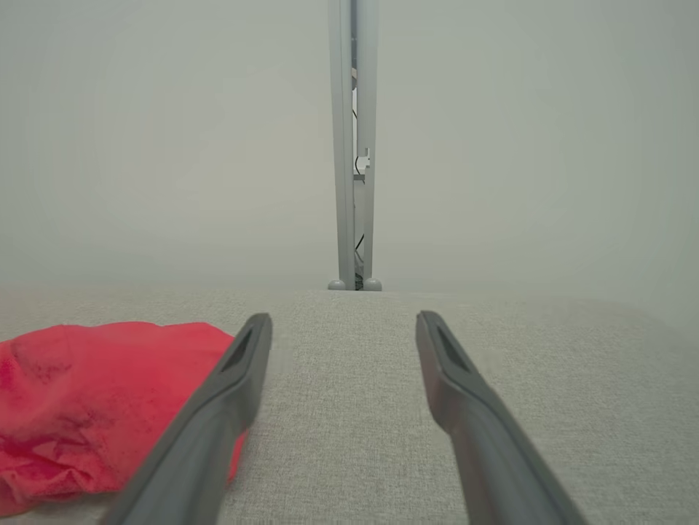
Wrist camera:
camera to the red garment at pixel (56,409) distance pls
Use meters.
0.179 meters

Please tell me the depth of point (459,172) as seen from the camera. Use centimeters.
67.6 centimeters

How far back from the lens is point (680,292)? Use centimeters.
72.9 centimeters

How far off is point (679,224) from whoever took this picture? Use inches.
26.7 inches

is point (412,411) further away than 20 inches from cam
nope

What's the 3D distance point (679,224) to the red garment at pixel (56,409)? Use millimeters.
935 millimeters

